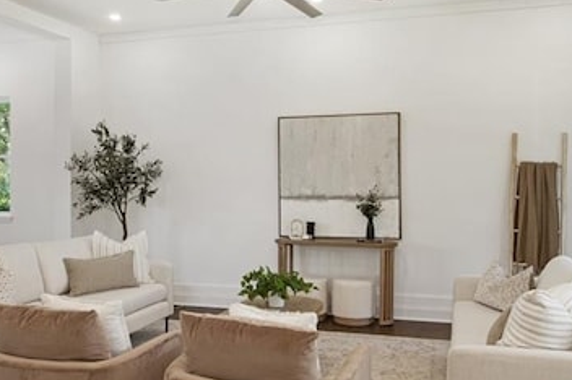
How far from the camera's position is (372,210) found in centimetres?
572

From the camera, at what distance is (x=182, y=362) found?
92.2 inches

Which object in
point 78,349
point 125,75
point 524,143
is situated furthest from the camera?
point 125,75

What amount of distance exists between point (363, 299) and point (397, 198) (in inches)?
42.7

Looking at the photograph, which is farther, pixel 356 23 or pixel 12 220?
pixel 12 220

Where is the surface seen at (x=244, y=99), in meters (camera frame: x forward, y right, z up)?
(6.34, -0.46, 1.01)

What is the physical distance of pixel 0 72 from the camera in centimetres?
712

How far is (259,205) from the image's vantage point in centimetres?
629

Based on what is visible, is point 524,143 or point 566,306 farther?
point 524,143

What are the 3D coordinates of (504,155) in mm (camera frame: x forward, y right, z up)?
(5574, 2134, 343)

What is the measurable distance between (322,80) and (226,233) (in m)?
2.00

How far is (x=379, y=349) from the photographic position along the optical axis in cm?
472

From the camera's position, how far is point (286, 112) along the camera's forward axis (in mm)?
6200

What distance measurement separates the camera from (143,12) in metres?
5.82

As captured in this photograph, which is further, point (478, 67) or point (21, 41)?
point (21, 41)

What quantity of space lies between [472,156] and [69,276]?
3905 mm

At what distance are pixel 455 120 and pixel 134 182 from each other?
11.3ft

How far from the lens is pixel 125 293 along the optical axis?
461cm

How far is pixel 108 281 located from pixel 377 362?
2270 millimetres

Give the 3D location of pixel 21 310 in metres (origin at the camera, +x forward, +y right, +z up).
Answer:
(2.47, -1.15, -0.53)

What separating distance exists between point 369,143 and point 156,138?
2504 mm

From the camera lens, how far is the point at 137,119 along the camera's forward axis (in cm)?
672

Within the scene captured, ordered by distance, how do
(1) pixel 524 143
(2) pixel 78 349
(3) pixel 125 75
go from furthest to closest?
(3) pixel 125 75 > (1) pixel 524 143 > (2) pixel 78 349
